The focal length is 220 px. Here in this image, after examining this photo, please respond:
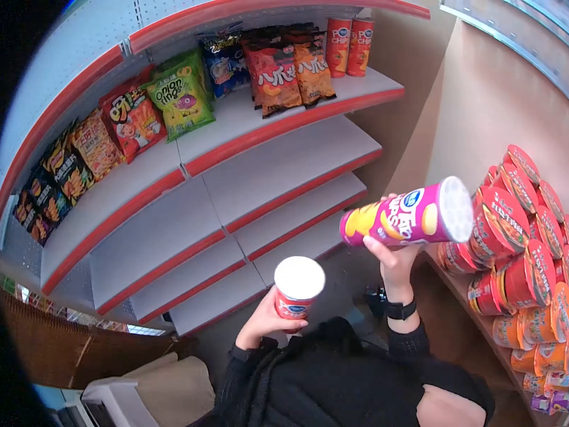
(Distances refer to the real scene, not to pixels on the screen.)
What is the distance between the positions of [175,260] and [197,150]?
0.418m

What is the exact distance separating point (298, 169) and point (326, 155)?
0.119 meters

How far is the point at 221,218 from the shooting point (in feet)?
2.318

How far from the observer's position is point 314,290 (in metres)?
0.286

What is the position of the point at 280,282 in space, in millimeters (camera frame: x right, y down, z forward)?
(-8, 96, 294)

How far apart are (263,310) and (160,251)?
545mm

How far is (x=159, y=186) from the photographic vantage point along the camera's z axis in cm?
42.7

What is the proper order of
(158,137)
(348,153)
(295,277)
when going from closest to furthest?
(295,277), (158,137), (348,153)

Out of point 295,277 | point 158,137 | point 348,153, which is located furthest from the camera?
point 348,153

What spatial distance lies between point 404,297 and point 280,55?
0.522m

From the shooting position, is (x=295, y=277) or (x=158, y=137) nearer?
(x=295, y=277)

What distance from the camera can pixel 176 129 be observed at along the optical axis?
0.448m

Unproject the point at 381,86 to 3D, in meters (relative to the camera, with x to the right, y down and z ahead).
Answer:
(0.266, -0.380, 0.516)

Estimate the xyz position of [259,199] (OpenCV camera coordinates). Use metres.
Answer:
(-0.084, -0.045, 0.723)

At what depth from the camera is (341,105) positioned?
0.496 meters

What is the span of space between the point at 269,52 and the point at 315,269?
42.5cm

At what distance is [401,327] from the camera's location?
298mm

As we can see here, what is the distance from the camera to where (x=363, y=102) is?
0.507 meters

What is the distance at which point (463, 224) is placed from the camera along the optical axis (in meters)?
0.169

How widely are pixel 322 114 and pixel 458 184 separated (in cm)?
39.2

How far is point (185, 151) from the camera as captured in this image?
0.451 m

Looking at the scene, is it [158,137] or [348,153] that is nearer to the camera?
[158,137]
